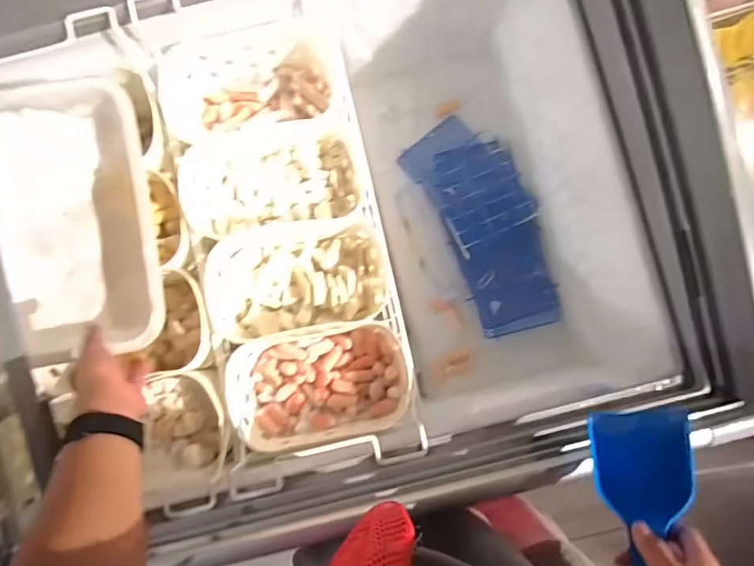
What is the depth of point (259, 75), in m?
0.79
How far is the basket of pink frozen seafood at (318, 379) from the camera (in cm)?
77.0
